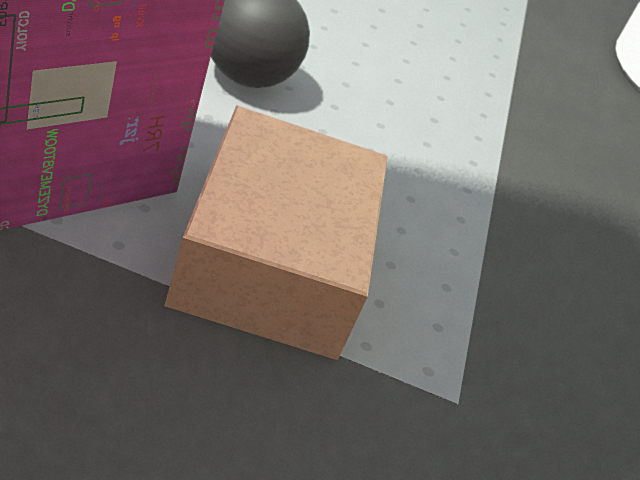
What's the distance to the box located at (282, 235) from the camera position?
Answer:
Roughly 252 mm
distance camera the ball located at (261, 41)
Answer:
Roughly 329 mm
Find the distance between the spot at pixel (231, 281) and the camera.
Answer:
Roughly 248 mm
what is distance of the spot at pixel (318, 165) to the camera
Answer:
Roughly 281 mm
